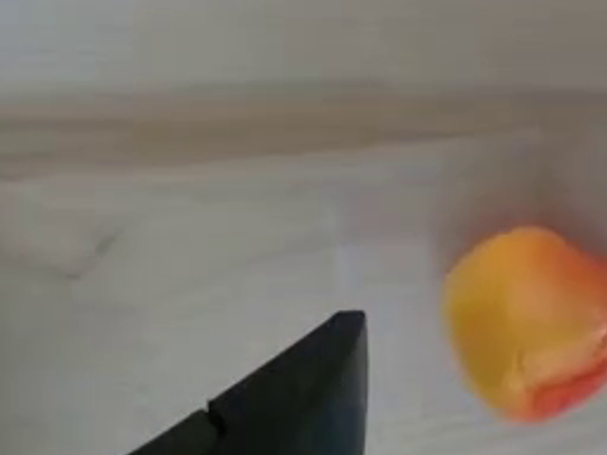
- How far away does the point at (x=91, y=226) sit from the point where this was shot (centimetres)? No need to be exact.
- 14 cm
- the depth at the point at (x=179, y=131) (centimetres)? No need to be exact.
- 13 cm
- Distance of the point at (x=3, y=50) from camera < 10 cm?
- No
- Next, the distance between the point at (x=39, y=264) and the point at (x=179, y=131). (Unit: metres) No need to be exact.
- 0.04 m
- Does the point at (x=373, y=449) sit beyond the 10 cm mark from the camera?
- Yes
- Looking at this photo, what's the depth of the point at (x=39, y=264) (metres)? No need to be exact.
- 0.14 m
